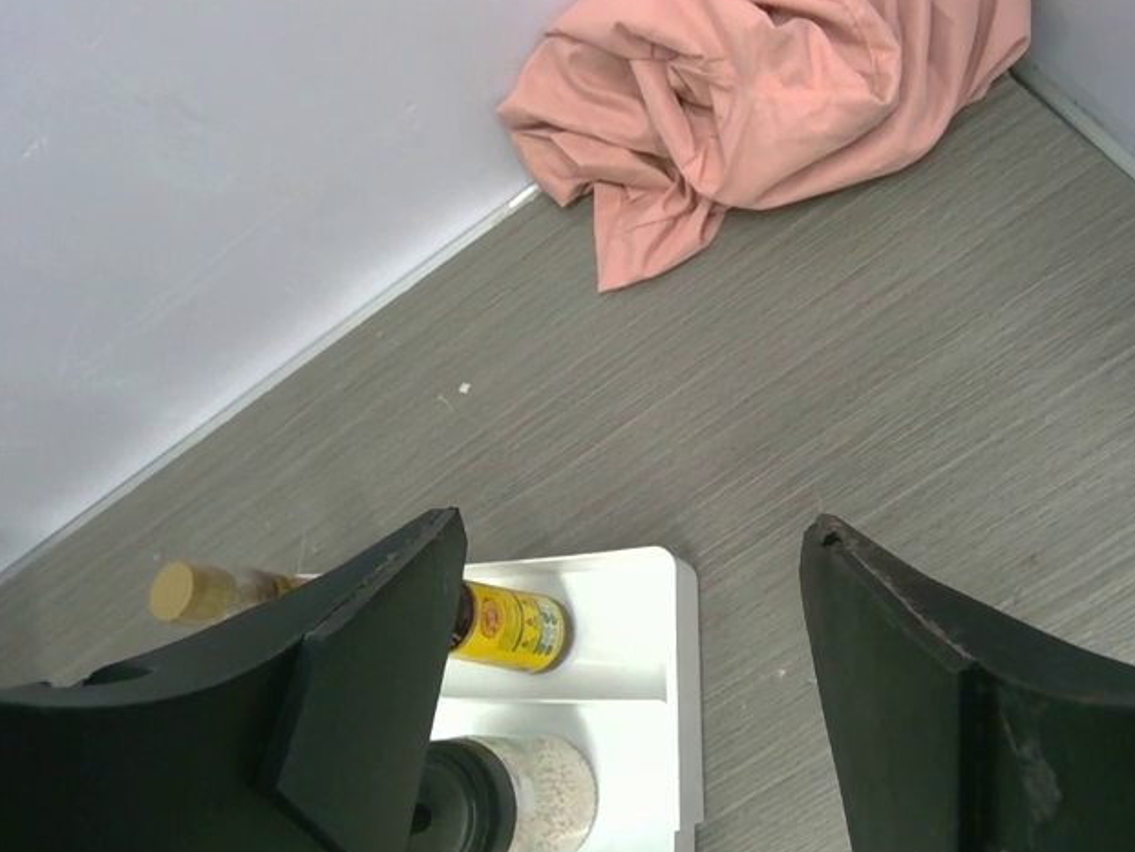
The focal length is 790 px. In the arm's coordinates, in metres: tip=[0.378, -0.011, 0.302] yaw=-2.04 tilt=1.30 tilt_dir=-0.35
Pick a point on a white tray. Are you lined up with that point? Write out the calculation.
White tray: pixel (615, 701)
Going straight down, the gripper lands at: (850, 678)
Gap right in the picture ≈ -0.125 m
Gap up in the picture ≈ -0.007 m
Picture right, in the arm's axes = (cos(yaw), sin(yaw)) = (cos(-2.04), sin(-2.04)) = (-0.452, -0.892)
Picture up, in the arm's axes = (-sin(yaw), cos(yaw)) = (0.892, -0.452)
Move = gap right * picture right + gap up * picture up = -0.125 * (-0.452, -0.892) + (-0.007) * (0.892, -0.452) = (0.050, 0.115) m
New position = tip + move = (0.378, -0.011) + (0.050, 0.115) = (0.428, 0.104) m
Distance to move = sqrt(0.050^2 + 0.115^2) = 0.125 m
Lined up (within 0.02 m)? 0.125 >= 0.02, so no
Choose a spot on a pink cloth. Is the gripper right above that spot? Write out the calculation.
Pink cloth: pixel (706, 97)
Going straight down, the gripper lands at: (850, 678)
Gap right in the picture ≈ -0.039 m
Gap up in the picture ≈ 0.324 m
Picture right, in the arm's axes = (cos(yaw), sin(yaw)) = (cos(-2.04), sin(-2.04)) = (-0.452, -0.892)
Picture up, in the arm's axes = (-sin(yaw), cos(yaw)) = (0.892, -0.452)
Move = gap right * picture right + gap up * picture up = -0.039 * (-0.452, -0.892) + 0.324 * (0.892, -0.452) = (0.307, -0.112) m
New position = tip + move = (0.378, -0.011) + (0.307, -0.112) = (0.685, -0.123) m
Distance to move = sqrt(0.307^2 + (-0.112)^2) = 0.327 m
Lined up (within 0.02 m)? 0.327 >= 0.02, so no
